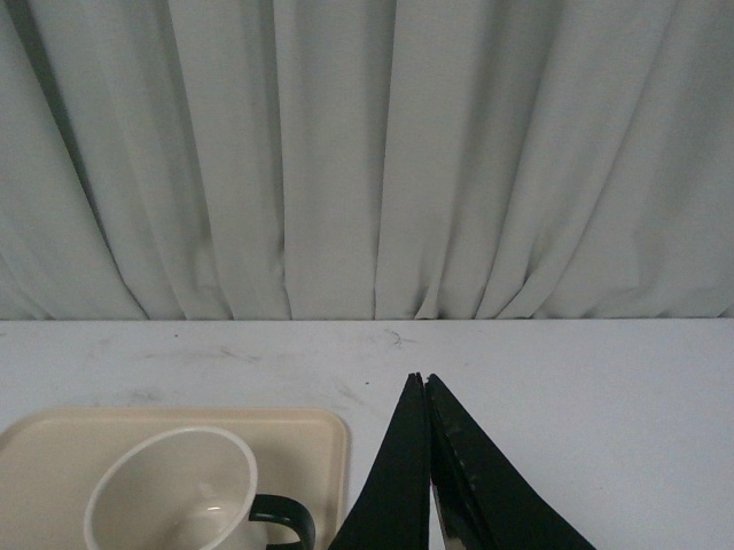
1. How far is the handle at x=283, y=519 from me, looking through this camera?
~0.267 meters
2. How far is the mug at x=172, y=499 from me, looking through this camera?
~0.326 meters
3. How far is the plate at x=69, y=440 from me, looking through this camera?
~0.407 meters
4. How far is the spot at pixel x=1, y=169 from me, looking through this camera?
~0.423 meters
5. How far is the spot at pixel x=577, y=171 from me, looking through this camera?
~0.414 meters
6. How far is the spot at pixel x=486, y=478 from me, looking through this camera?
~0.068 meters
